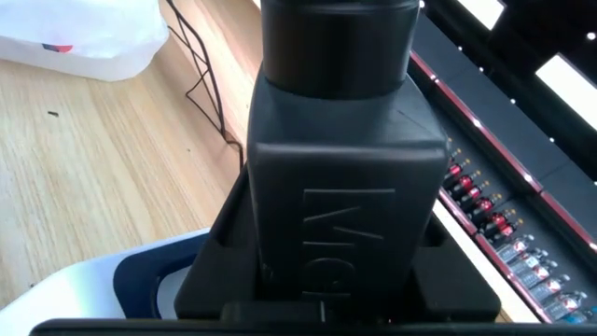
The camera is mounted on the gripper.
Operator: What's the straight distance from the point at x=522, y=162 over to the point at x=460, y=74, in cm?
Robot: 69.7
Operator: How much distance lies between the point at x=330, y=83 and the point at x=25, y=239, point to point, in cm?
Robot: 17.1
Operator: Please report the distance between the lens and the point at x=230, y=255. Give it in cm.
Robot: 7.6
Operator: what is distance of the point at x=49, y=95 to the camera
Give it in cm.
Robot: 22.2
